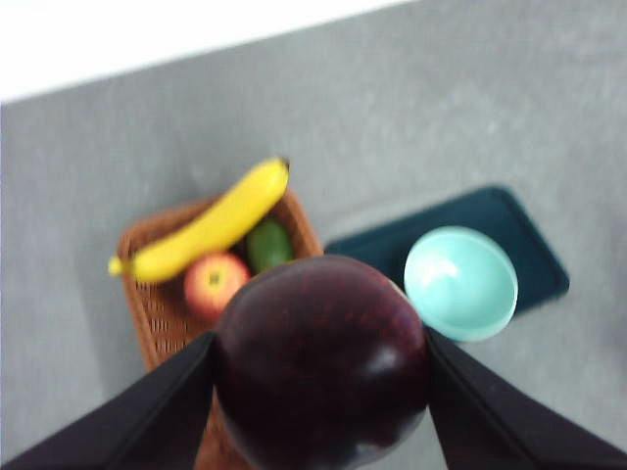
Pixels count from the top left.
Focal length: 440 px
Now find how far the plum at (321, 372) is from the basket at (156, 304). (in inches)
Estimated: 15.9 inches.
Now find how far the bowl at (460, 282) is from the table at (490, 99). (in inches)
Estimated: 12.0 inches.
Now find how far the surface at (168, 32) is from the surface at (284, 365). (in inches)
Estimated: 25.2 inches.
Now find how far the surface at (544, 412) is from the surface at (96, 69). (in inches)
Estimated: 27.7 inches.
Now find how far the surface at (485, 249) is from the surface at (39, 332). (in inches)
Estimated: 19.5 inches.
